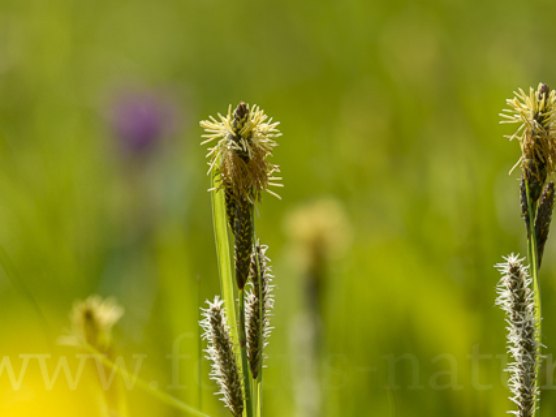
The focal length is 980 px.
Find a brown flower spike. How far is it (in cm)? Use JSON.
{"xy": [242, 172], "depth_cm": 12.0}
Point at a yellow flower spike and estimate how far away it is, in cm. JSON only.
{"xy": [544, 134], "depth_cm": 11.6}
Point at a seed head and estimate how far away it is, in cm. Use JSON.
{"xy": [520, 339], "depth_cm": 11.6}
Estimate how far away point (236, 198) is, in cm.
12.0
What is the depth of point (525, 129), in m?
0.119
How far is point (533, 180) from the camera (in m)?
0.117
